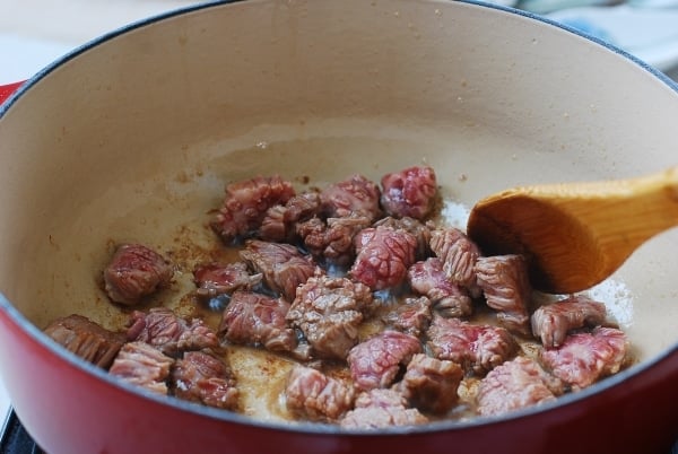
For this image, determine the depth of the wooden spoon head. Answer in inches. Round it.
20 inches.
What depth does the camera see the searing meat @ (170,331) at in inches? Round it.
19 inches.
Distance of pixel (77,332) from the lens in inches? Round it.
18 inches.
Check: pixel (446,151) nearer than 30 inches to camera? Write 1 for yes and 0 for no.
1
What depth would a depth sensor at the camera report for pixel (59,330) in inches? Round it.
18 inches.
